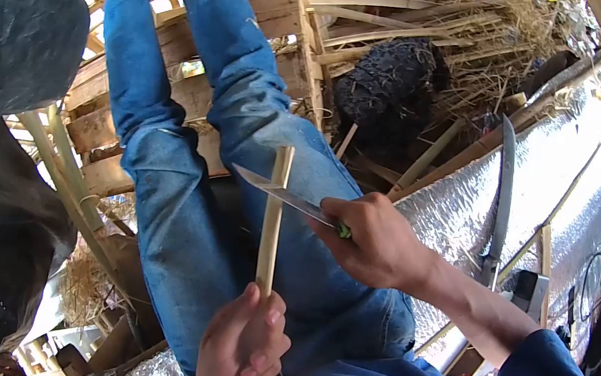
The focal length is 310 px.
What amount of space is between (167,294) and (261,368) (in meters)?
0.174

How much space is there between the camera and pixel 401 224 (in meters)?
0.260

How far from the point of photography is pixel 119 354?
67.5cm

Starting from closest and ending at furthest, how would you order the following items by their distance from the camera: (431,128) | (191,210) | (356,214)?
(356,214) → (191,210) → (431,128)

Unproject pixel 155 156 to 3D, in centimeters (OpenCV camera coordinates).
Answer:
(-18.4, -4.4, 35.8)

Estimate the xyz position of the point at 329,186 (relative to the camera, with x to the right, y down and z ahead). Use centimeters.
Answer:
(3.4, -0.2, 36.7)

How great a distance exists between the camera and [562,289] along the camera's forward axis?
1.658 feet

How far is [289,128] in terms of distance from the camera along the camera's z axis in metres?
0.386

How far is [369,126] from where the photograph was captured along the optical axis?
0.731 metres

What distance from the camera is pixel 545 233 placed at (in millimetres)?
479

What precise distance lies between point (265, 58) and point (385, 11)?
2.306 feet

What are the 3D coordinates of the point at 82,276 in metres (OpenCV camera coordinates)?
(-0.668, 0.244, 0.722)

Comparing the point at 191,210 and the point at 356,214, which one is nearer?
the point at 356,214

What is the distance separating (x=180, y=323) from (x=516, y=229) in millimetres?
596

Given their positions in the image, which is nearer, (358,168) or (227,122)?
(227,122)

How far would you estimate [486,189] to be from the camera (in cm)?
47.9

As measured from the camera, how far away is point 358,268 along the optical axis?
9.72 inches

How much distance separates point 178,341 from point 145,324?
1.131 feet

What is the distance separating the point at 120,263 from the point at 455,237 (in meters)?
0.666

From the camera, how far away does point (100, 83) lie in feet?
1.821

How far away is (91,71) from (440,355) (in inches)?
36.58

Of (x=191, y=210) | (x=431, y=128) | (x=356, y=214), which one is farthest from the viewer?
(x=431, y=128)
